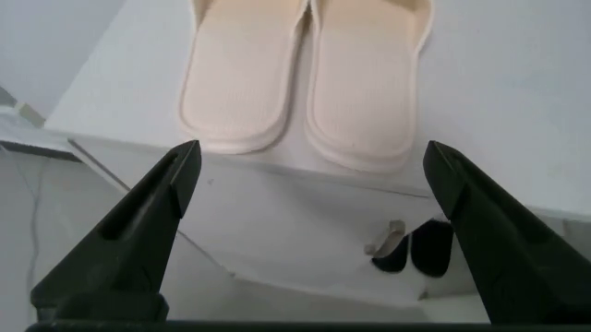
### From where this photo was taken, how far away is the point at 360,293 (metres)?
0.684

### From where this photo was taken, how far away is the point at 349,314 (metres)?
0.699

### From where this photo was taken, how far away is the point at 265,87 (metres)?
0.227

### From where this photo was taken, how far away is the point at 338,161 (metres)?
0.202

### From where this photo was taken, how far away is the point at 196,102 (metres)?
0.218

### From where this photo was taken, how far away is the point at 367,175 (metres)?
0.200

